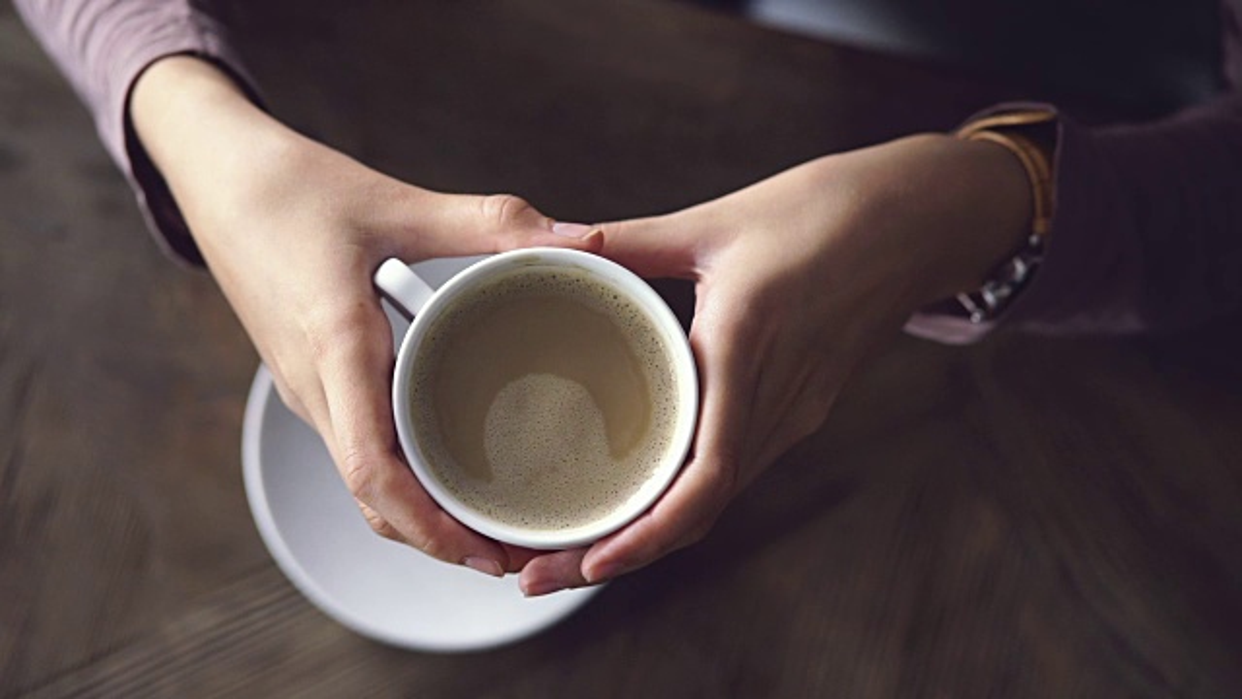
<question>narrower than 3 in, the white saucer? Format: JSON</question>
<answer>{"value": false}</answer>
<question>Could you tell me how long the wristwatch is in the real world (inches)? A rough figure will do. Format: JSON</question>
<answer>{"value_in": 3}</answer>
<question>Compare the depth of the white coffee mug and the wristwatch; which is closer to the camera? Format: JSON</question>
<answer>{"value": "white coffee mug"}</answer>
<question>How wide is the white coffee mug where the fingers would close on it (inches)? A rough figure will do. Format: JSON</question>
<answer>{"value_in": 3}</answer>
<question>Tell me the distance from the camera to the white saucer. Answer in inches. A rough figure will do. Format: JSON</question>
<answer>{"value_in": 20}</answer>
